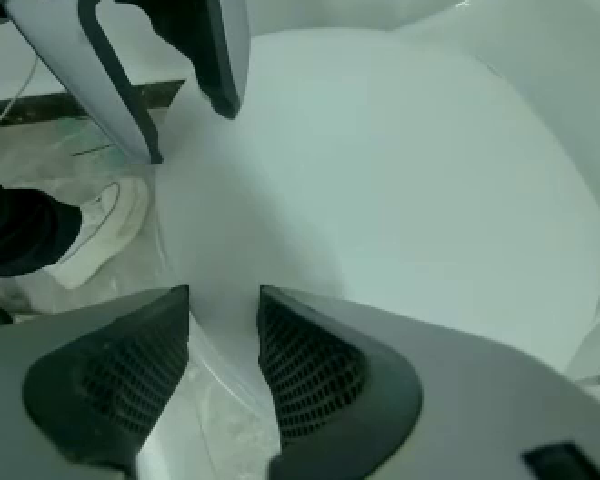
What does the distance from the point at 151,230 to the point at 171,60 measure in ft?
1.343

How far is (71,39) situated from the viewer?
5.9 cm

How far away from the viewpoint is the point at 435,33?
1.022 feet

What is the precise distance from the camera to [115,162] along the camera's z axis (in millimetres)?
523

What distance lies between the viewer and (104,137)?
523 millimetres

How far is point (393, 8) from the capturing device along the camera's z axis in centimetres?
63.4

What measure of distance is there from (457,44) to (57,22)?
45.2 centimetres

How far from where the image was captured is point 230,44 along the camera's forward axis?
10.9 centimetres

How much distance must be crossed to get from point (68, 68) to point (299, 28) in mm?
709

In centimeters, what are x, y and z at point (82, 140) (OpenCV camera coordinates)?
(-52.0, -21.4, 49.5)

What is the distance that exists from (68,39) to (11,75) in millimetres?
649

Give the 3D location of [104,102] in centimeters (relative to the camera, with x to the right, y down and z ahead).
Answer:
(-7.6, -5.1, 8.0)

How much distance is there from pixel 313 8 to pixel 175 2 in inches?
25.26

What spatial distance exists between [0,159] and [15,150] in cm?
4.5

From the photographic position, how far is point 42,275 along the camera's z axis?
0.414m

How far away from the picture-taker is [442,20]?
305 millimetres

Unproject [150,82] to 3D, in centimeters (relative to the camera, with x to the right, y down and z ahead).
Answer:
(-35.9, -37.4, 52.2)

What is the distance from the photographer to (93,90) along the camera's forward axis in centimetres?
7.5
